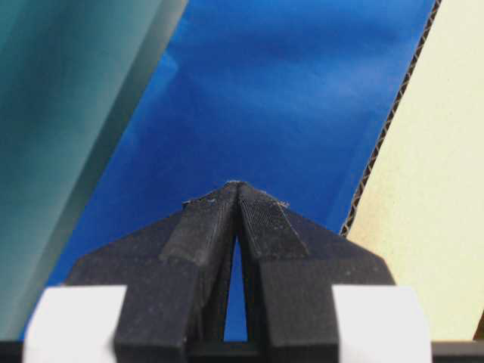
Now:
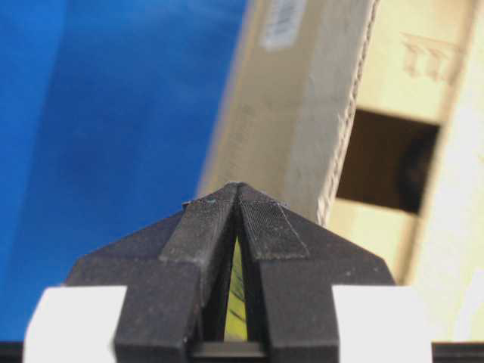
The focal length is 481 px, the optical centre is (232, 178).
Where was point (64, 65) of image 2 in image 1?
[246, 143]
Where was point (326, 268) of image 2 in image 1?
on the gripper
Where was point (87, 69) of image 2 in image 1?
[269, 152]
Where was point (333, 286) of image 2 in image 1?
on the gripper
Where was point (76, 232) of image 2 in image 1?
[230, 326]
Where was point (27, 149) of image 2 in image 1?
hidden
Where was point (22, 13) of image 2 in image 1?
[210, 82]
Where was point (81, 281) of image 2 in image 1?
on the gripper
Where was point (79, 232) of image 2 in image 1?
[234, 327]
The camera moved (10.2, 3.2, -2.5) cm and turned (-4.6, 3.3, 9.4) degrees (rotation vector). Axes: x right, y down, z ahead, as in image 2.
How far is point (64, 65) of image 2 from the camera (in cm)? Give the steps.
Match in image 1: (246, 143)
Lens distortion: small
Corrected for the turn = (246, 143) rotated by (4.6, -3.3, -9.4) degrees = (209, 104)
Parallax in x = 209 − 64 = 145 px
Pixels from centre = 209 − 232 = -23 px
Depth = (focal length × move right − pixels from centre × move ahead) / parallax = (481 × 10.2 − (-23) × (-2.5)) / 145 = (4906.2 − 57.5) / 145 = 4848.7 / 145 = 33.4 cm
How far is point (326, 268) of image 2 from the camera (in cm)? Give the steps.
Match in image 1: it moves with the camera, so can't triangulate
Depth by eye ≈ 7.7 cm
